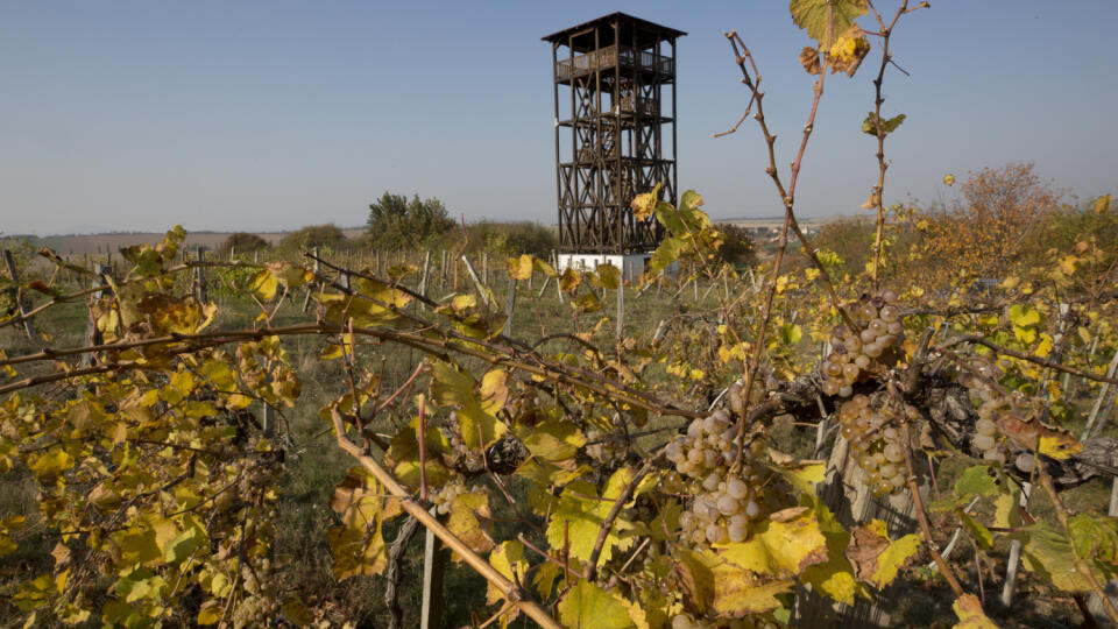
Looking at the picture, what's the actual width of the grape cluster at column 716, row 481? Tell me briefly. 3.3 in, roughly.
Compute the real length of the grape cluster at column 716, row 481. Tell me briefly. 5.2 in end to end.
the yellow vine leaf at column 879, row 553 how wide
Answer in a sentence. I'd put it at 3.1 in.
